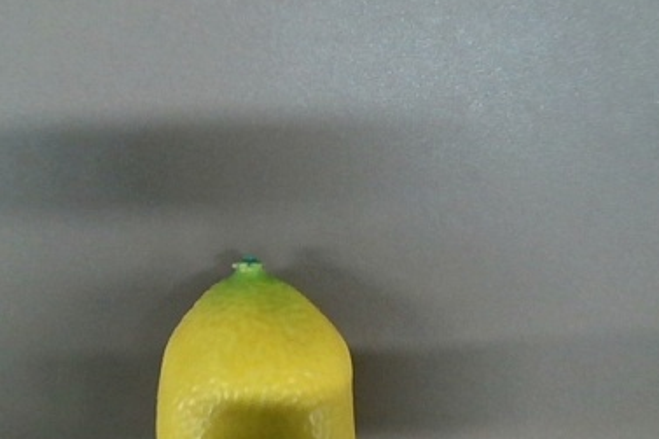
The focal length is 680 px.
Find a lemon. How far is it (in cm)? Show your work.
Pixel: (254, 429)
Opposite edges: (158, 420), (352, 406)
Size in the image = √((352 − 158)² + (420 − 406)²) = 195 px
True size ≈ 5.4 cm
Distance = focal length × true size / size in the image = 680 × 5.4 / 195 = 18.8 cm
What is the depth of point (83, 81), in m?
0.218
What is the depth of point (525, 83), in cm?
21.6
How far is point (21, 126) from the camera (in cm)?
22.1
